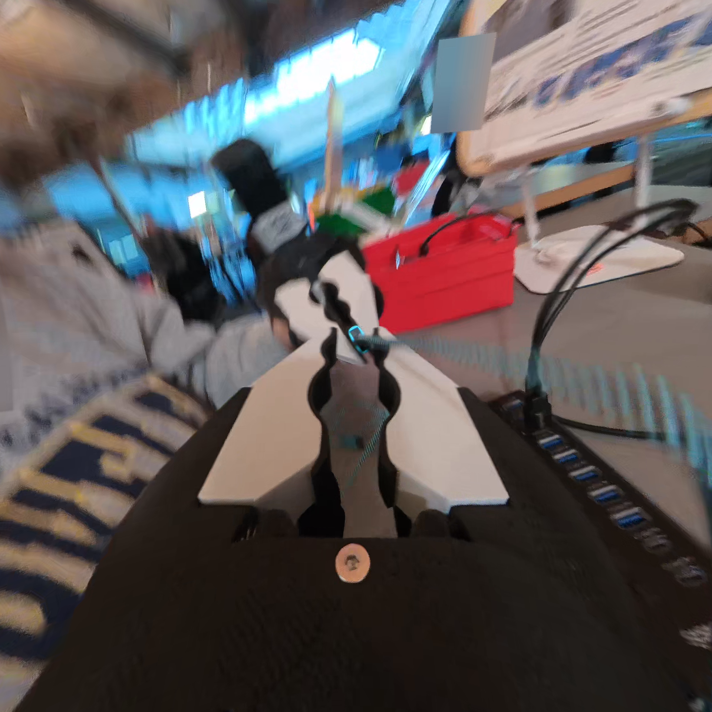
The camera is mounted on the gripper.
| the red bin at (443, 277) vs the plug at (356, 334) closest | the plug |
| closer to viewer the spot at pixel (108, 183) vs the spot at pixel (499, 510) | the spot at pixel (499, 510) |
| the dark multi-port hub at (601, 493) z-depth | 0.16 metres |
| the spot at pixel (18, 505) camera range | 0.19 metres |
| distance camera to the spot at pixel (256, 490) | 0.07 metres |
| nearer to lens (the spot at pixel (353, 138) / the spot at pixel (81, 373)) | the spot at pixel (81, 373) |
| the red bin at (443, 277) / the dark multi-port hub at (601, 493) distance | 0.28 metres |
